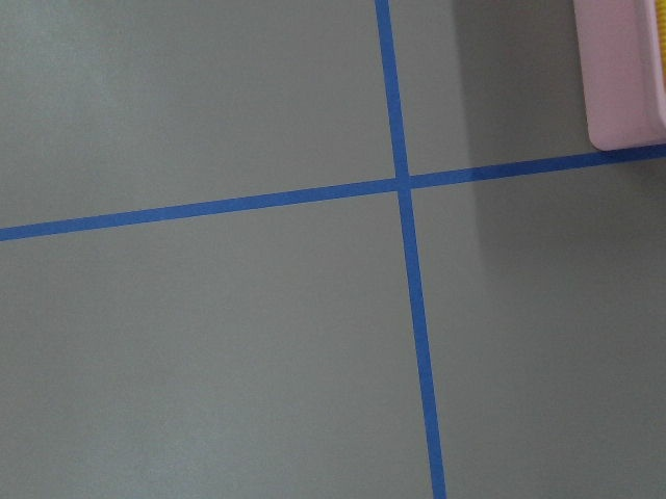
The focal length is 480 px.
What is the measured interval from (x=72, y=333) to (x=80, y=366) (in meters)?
0.027

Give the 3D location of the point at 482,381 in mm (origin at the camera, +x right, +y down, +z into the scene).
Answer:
(112, 97, 365)

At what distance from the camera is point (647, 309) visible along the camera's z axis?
355 mm

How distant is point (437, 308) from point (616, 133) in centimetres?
16.6

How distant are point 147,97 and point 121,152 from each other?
0.155ft

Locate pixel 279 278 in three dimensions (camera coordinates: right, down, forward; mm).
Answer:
(-42, 20, 372)

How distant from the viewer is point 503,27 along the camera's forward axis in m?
0.354

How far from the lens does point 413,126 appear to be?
36.1 centimetres

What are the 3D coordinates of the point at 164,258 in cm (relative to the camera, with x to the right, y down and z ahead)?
(-13.1, 0.5, 37.7)

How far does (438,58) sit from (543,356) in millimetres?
235

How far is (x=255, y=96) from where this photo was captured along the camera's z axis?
36.8cm

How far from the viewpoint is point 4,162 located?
1.257 feet

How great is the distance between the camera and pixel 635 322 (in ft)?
1.169

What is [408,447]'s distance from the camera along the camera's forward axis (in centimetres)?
37.1

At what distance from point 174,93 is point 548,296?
32.3 cm

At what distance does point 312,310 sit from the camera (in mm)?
371

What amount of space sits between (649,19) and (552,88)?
103 mm

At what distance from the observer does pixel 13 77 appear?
0.380 m

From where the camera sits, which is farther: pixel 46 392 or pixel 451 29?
pixel 46 392
